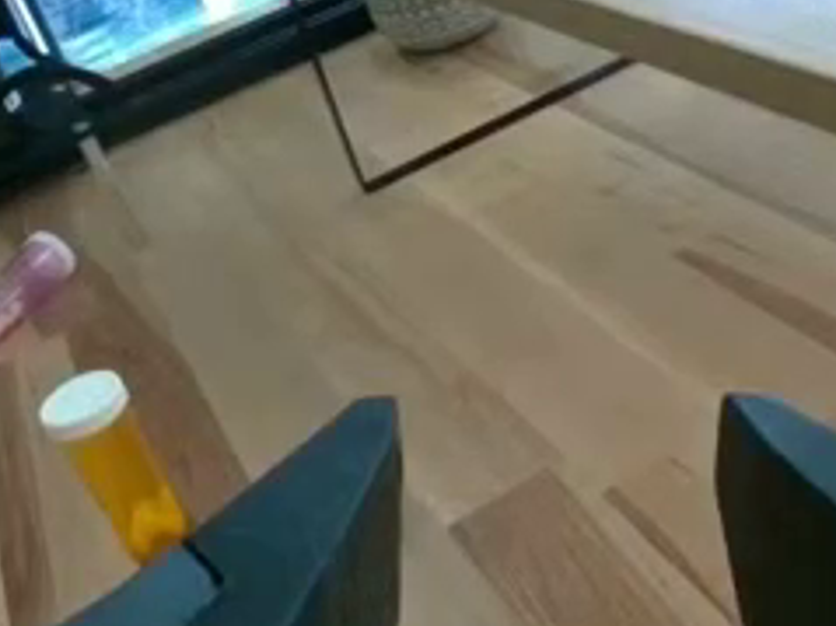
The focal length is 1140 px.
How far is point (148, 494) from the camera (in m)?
0.363
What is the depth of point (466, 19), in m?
0.689
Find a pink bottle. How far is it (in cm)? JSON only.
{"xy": [40, 267], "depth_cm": 56.2}
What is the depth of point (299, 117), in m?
0.669
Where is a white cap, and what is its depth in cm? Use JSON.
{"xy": [85, 403], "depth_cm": 34.6}
